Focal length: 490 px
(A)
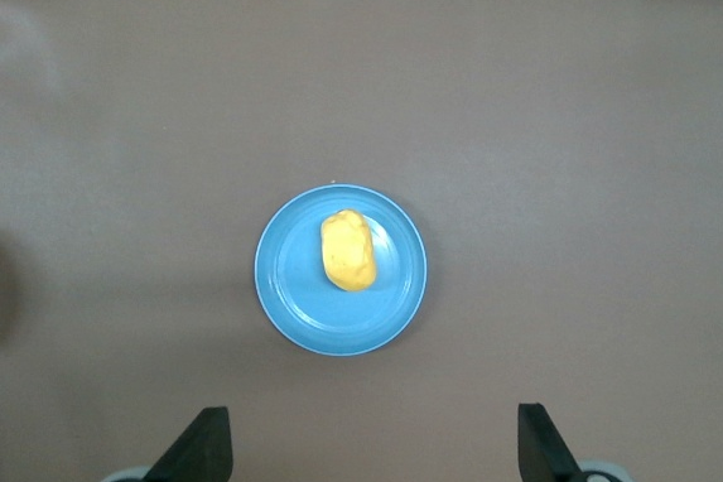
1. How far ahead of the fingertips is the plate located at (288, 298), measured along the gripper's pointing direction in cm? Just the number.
40.3
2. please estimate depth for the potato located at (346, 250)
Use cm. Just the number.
53.6
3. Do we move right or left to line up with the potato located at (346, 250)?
left
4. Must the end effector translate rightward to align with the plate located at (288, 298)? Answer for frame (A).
Nope.
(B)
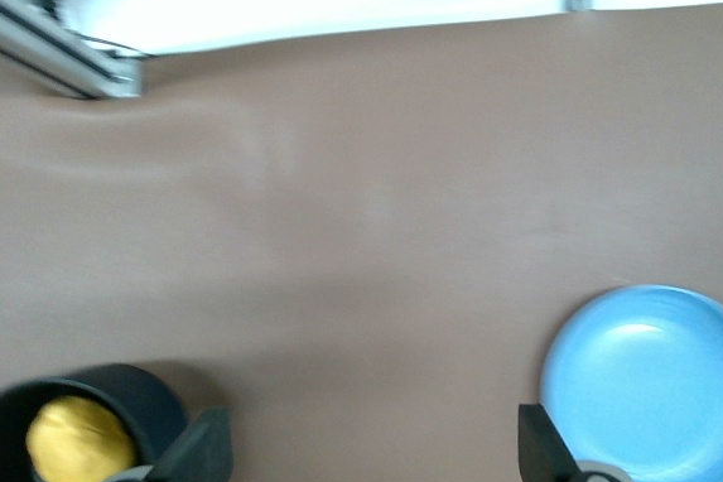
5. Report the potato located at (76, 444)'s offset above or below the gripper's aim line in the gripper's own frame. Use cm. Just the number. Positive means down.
+14.5
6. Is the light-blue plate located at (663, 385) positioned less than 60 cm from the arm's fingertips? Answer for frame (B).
Yep.
